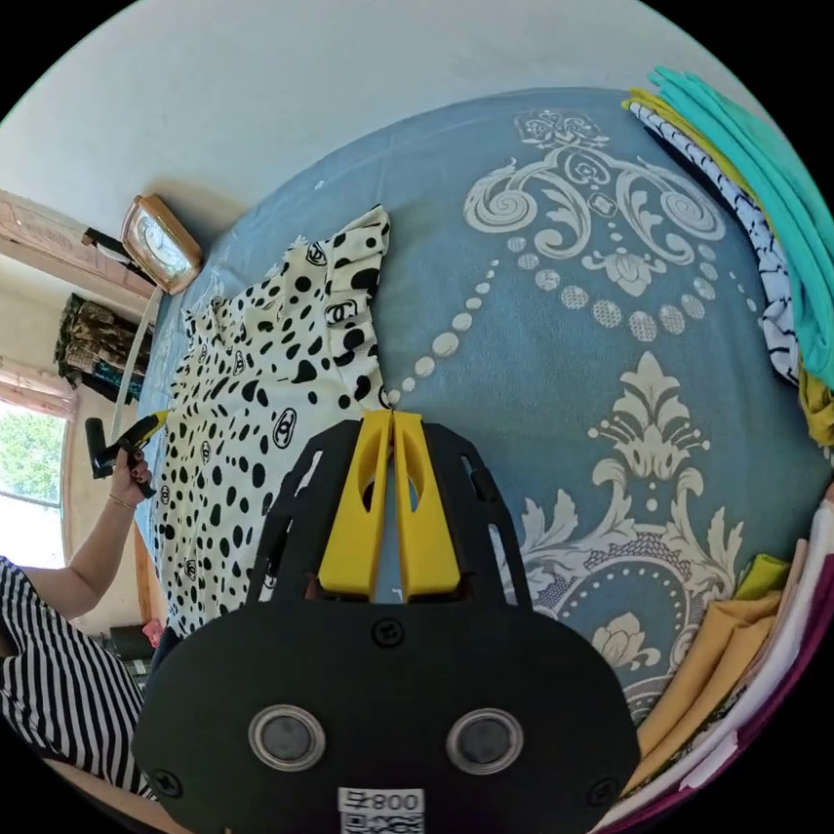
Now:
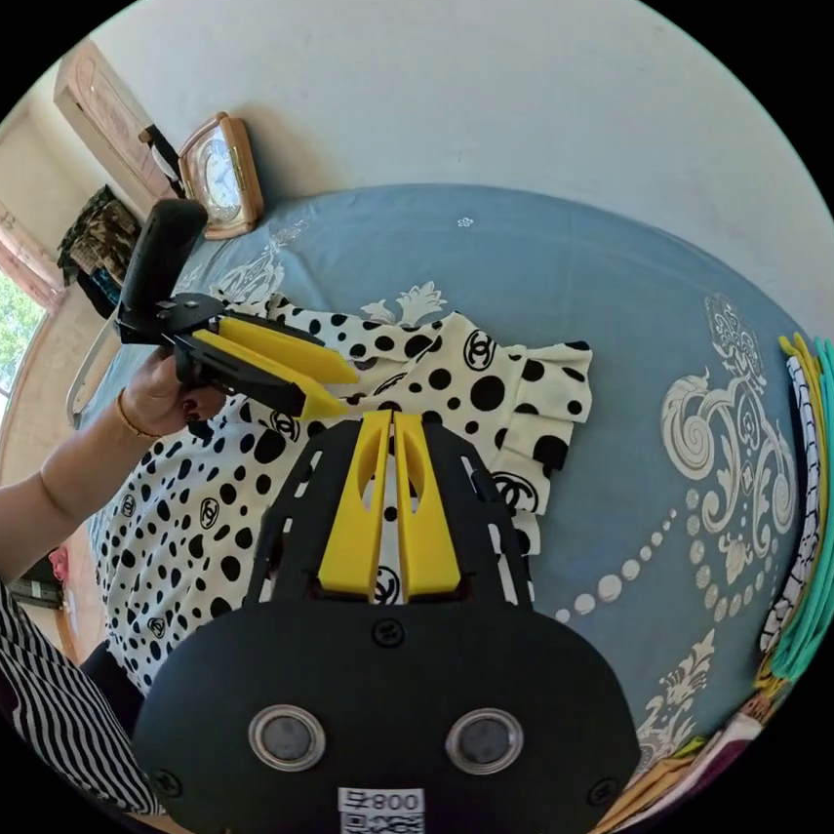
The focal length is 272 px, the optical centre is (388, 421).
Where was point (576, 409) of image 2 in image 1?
[373, 242]
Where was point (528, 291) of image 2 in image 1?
[355, 201]
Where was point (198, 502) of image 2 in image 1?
[199, 451]
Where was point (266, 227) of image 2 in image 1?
[209, 263]
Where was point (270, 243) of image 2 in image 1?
[213, 272]
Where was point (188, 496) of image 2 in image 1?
[193, 452]
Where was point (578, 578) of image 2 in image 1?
[414, 349]
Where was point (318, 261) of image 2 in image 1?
[240, 265]
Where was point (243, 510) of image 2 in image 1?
[219, 432]
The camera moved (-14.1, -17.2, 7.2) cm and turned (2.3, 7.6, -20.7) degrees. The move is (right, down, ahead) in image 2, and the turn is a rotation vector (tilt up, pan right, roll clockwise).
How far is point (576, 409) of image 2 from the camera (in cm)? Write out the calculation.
In image 1: (373, 242)
Lens distortion: too large to triangulate
Depth ≈ 19.2 cm
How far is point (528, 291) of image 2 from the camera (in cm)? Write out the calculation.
In image 1: (355, 201)
Lens distortion: too large to triangulate
Depth ≈ 27.5 cm
